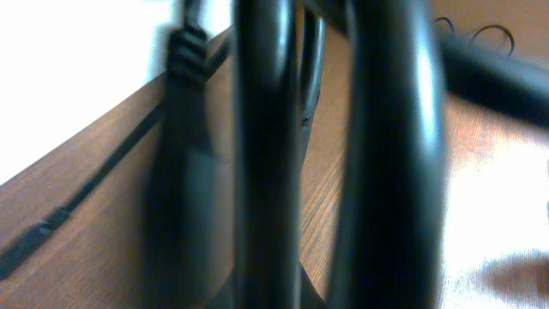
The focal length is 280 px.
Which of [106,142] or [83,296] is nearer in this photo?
[83,296]

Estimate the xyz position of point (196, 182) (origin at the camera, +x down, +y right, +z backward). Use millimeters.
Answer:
(41, -119, -421)

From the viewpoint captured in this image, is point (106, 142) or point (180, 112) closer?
point (106, 142)

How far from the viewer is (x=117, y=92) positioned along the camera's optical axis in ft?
1.640

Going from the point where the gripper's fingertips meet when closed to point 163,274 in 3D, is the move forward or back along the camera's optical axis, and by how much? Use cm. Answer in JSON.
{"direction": "forward", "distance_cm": 24.2}

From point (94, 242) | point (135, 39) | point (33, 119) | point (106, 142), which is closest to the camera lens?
point (94, 242)

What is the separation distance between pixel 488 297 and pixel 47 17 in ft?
2.199

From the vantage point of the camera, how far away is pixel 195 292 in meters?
0.328

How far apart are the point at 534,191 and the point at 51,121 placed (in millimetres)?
784

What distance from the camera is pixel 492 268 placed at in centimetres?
37.5

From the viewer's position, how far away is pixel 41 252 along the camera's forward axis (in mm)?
341

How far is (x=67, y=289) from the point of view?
319mm

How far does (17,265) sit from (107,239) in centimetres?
9.8

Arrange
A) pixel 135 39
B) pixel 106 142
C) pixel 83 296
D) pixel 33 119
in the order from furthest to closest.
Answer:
pixel 135 39 > pixel 106 142 > pixel 33 119 > pixel 83 296

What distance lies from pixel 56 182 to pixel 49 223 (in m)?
0.067

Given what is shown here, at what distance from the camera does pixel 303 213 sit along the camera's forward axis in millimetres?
401

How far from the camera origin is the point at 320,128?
511mm

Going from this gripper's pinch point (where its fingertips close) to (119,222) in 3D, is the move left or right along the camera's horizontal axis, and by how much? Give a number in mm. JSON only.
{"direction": "left", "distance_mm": 208}

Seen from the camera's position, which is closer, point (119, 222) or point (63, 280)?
point (63, 280)

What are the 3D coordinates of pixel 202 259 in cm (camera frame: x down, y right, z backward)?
(13.2, -9.2, -35.1)

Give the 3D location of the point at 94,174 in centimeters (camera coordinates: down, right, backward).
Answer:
(3.0, -27.1, -41.5)

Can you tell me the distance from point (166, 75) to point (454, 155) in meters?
0.574

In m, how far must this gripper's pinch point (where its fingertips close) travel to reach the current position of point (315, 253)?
0.294

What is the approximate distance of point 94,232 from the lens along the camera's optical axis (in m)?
0.362

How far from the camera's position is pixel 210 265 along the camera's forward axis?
1.141 ft

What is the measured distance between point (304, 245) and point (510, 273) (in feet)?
0.927

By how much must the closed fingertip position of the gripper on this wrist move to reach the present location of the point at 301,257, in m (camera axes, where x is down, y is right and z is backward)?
(0.100, 0.035, -0.267)
